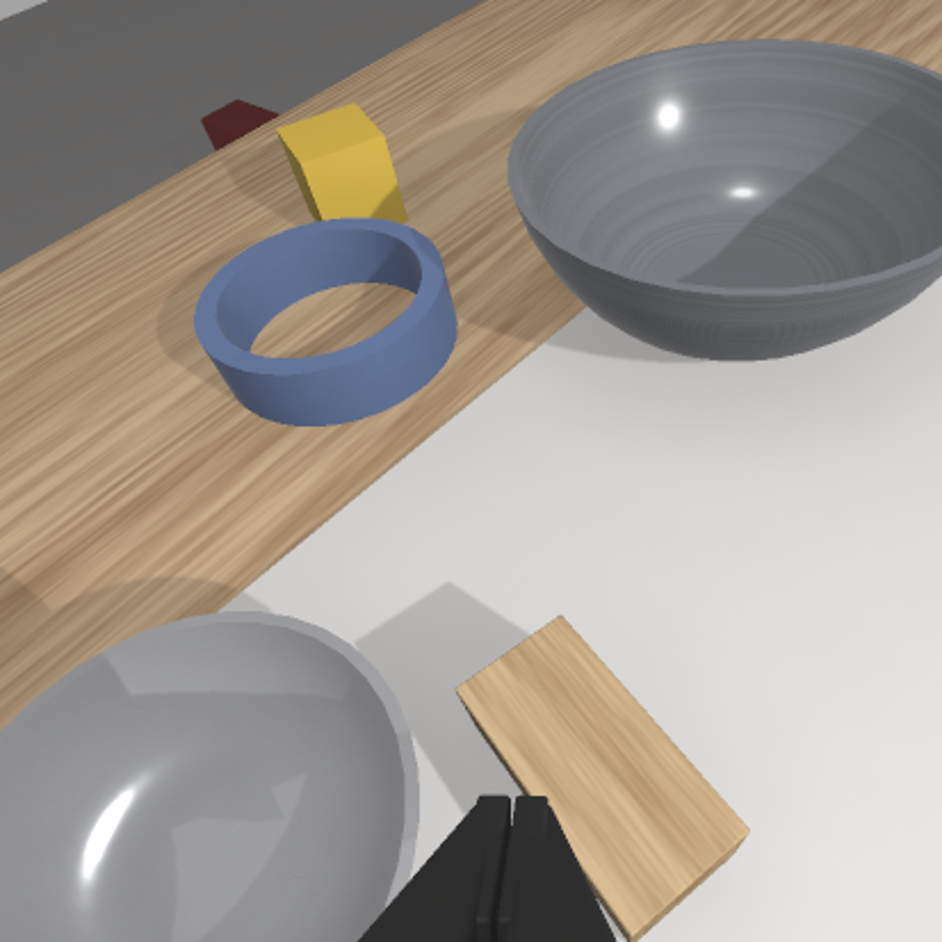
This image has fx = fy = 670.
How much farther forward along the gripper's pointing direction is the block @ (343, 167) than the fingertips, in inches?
8.1 inches
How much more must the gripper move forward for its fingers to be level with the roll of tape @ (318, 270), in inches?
7.6 inches
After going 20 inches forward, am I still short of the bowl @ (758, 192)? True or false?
False
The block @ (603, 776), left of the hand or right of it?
Right
